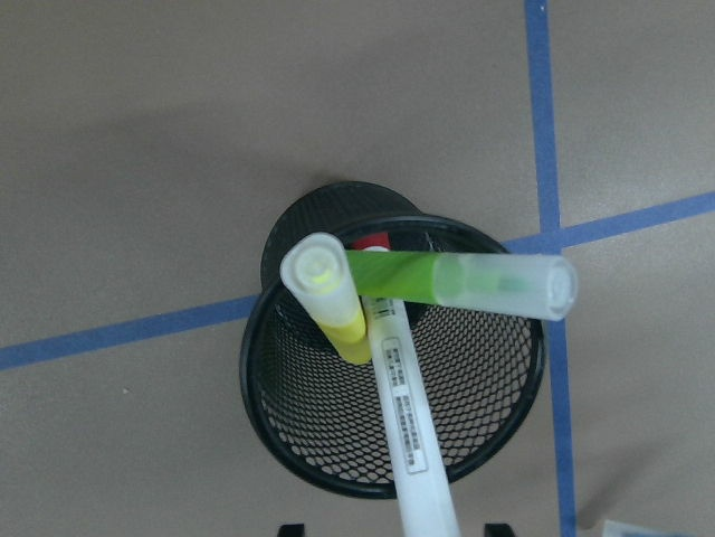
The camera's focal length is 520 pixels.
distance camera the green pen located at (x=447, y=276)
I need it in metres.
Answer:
0.138 metres
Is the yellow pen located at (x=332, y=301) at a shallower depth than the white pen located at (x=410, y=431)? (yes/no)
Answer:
yes
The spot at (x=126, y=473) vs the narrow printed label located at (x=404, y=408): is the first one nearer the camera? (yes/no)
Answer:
no
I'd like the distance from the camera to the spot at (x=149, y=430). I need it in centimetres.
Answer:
24.5 centimetres
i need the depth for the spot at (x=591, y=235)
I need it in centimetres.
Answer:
25.2 centimetres
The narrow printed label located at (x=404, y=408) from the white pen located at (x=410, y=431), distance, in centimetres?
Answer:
0.7 centimetres
